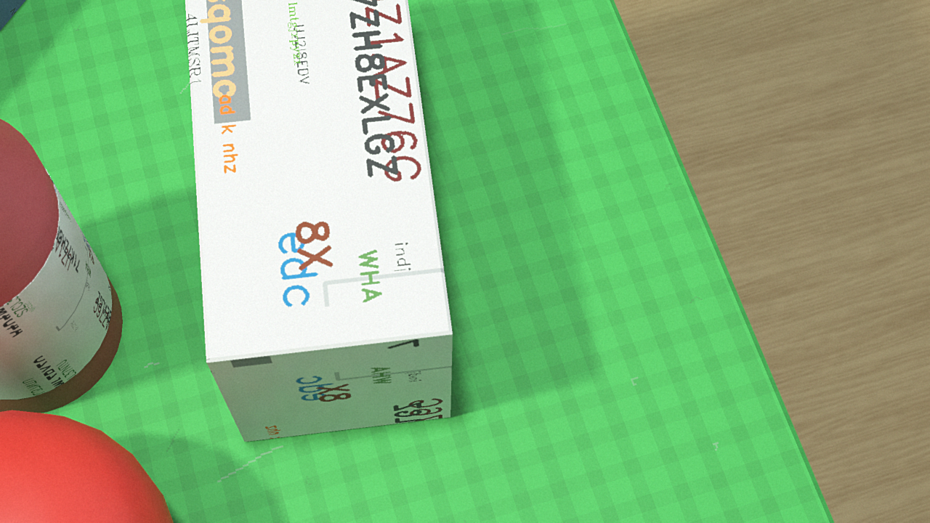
(1) does the box at 316,216 sit further than 15 cm away from the lens
Solution: yes
(2) Is pixel 800,260 further back in the scene than pixel 83,367?
Solution: yes
(3) What's the camera depth reading for pixel 368,472 in centimetres?
Solution: 39
